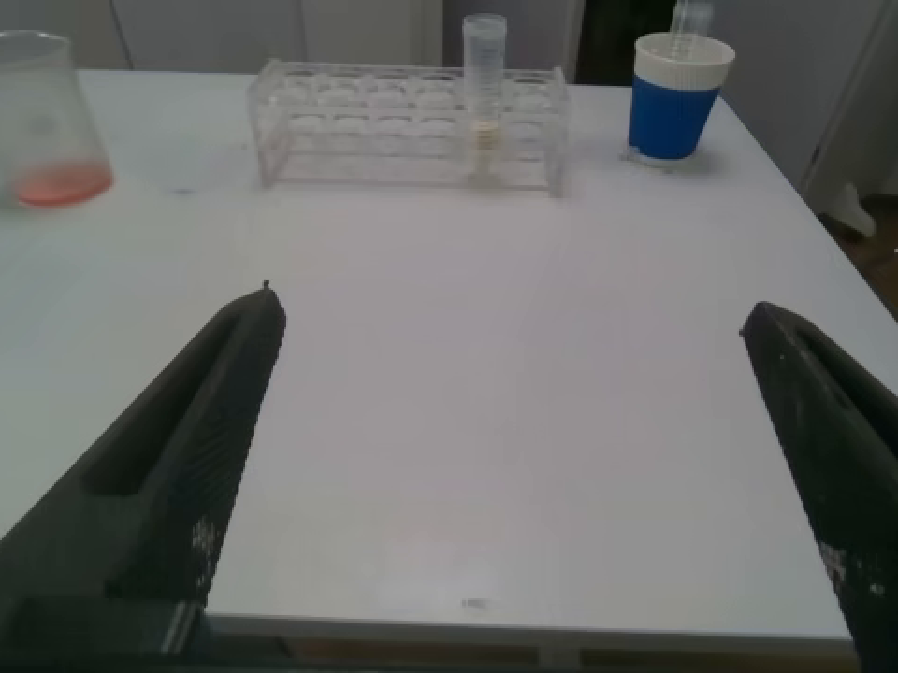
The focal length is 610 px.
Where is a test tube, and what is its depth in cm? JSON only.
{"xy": [491, 68], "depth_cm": 43.9}
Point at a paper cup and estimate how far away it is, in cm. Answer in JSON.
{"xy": [678, 85], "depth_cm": 47.2}
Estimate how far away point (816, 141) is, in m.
1.513
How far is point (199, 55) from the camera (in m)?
1.340
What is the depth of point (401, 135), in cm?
45.9
